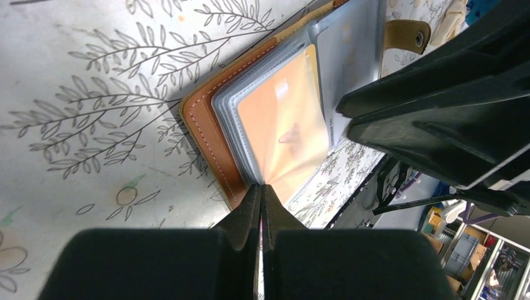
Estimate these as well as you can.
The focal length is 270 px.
1. Looking at this photo, which direction (right or left) should the gripper shift to avoid the brown card holder seen at (x=197, y=114)?
right
2. If the robot picked up the brown card holder seen at (x=197, y=114), would it need to carry it left or right to reach the beige credit card seen at (x=279, y=110)?
right
